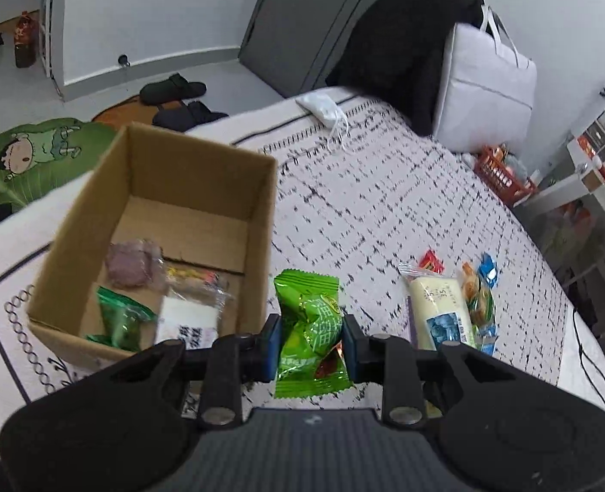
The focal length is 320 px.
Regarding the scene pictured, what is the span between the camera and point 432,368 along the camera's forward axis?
0.090 metres

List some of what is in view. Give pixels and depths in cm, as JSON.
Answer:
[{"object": "green snack packet", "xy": [310, 324], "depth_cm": 13.2}, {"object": "white mask", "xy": [323, 107], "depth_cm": 49.7}, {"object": "open cardboard box", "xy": [269, 199], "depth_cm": 26.9}]

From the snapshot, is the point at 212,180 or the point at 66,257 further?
the point at 212,180

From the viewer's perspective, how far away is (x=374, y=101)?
24.21 inches

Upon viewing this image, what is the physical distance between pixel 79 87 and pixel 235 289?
48.16 inches

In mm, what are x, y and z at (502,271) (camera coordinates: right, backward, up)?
(351, -483, -44)

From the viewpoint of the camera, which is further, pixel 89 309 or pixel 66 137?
pixel 66 137

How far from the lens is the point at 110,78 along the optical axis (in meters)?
1.008

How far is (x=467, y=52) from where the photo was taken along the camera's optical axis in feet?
1.663

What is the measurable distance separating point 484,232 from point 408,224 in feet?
0.640

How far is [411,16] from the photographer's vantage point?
0.496 meters

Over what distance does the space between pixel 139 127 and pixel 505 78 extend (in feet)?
2.464

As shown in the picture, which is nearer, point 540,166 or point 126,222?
point 126,222

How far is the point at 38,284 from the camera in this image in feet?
0.499

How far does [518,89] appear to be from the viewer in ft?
1.961

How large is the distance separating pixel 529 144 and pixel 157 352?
1145 millimetres

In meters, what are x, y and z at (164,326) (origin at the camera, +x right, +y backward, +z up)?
(-0.113, -0.240, -0.066)

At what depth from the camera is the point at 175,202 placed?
334 mm
